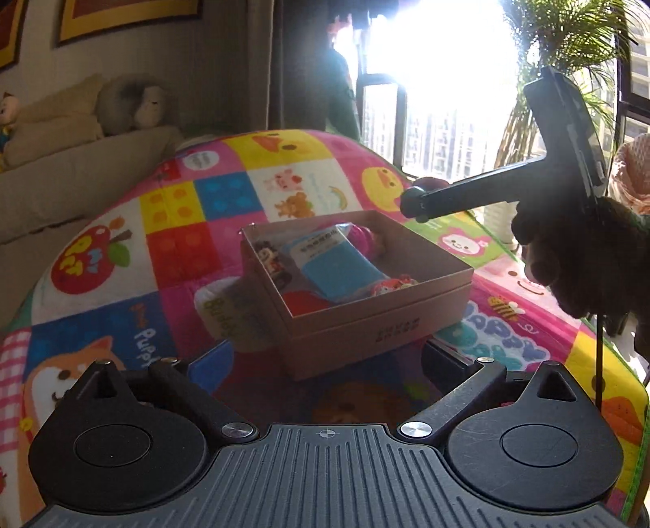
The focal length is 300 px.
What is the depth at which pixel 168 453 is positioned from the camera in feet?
0.158

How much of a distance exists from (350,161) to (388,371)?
0.496 metres

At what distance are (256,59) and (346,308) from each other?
840mm

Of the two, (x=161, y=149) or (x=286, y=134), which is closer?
(x=286, y=134)

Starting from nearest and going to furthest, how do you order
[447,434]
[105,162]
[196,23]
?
[447,434]
[105,162]
[196,23]

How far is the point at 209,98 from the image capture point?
1124 millimetres

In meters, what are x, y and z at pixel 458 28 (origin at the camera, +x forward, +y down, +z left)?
(1.605, -1.820, -1.003)

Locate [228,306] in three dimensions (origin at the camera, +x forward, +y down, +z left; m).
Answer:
(0.333, 0.045, 0.112)

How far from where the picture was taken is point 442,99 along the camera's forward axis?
2.148 m

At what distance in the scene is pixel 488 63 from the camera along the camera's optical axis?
1556mm

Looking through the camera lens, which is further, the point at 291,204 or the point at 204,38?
the point at 204,38

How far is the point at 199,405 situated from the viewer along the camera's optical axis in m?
0.069

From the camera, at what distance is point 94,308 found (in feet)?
0.994

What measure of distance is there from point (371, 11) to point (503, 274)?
1.922 meters

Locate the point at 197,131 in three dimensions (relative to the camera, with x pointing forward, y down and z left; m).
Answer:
(0.952, -0.495, 0.467)

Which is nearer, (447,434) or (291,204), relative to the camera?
(447,434)

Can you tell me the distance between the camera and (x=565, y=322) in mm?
307

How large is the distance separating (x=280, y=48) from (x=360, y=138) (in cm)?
85.0

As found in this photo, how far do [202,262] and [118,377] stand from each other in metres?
0.351

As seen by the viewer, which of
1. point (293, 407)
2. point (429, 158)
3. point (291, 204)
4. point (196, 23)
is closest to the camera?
point (293, 407)

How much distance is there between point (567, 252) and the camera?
13.7 cm

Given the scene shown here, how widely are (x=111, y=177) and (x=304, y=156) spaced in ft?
2.613

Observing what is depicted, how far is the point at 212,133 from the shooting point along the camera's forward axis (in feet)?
3.040
